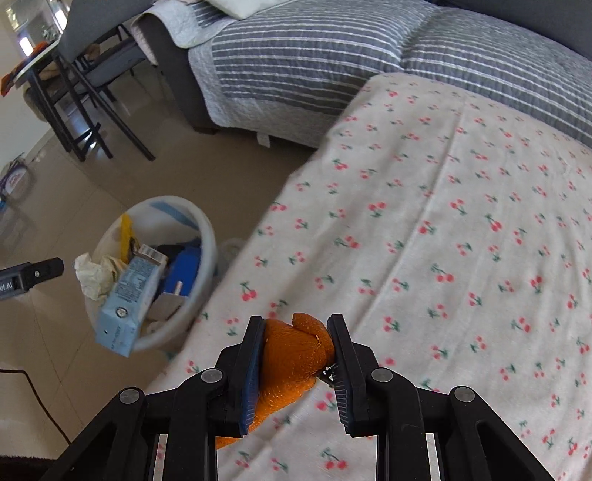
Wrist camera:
Tell me how far into the scene the point at [364, 324] sits, measured from the camera. Measure in cm.

16.3 centimeters.

What's the camera's distance to the point at [139, 120] (cm)?

123.9 centimeters.

the point at [443, 97] further from lens than the point at [239, 319]
Reply YES or NO.

YES.

Work out how far the point at [504, 154] is from the camera's viewpoint. Measure in cm.

20.5 centimeters.

Is the gap between the camera and the point at [235, 407] smaller than 10 centimeters? Reply YES or NO.

YES.

Estimate how far from the lens the point at [470, 71] is. Measure in cm.

25.2 centimeters.

